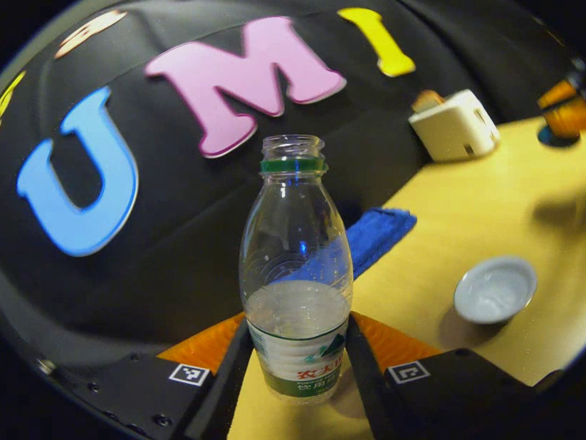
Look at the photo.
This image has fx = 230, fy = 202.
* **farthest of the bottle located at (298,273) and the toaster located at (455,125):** the toaster
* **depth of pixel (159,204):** 37.9 centimetres
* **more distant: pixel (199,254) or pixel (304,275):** pixel (199,254)
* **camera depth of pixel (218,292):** 46.7 centimetres
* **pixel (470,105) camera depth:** 33.9 centimetres
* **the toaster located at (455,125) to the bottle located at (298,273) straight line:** 55.3 centimetres
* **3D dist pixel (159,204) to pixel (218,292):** 24.7 centimetres
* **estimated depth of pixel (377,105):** 47.0 centimetres
